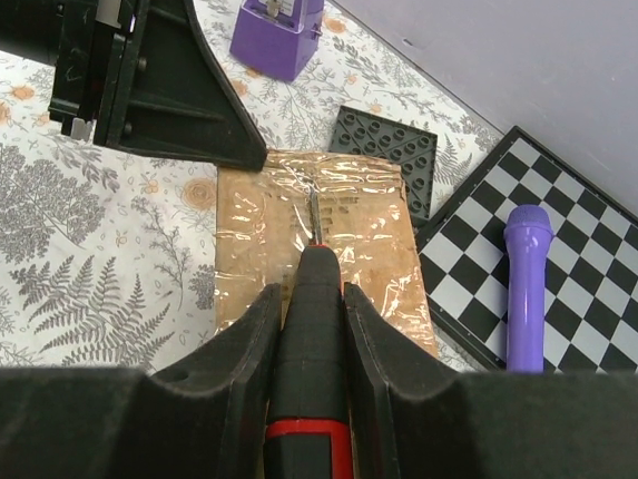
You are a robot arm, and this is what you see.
[request] What's the range from the camera to the surface at x=520, y=11?
[reply] 0.525 m from the camera.
[request] Measure the straight-line distance from the surface at x=150, y=26 to the surface at x=576, y=238.
[reply] About 0.519 m.
[request] Can you tell how far the surface at x=571, y=279 is from the camera?
[reply] 0.493 m from the camera.
[request] Report the point-to-point distance between the surface at x=248, y=129 and the surface at x=571, y=279.
[reply] The distance is about 0.432 m.
[request] Which lies at a shorter distance from the camera: the surface at x=576, y=238 or the surface at x=359, y=193?
[reply] Closer: the surface at x=359, y=193
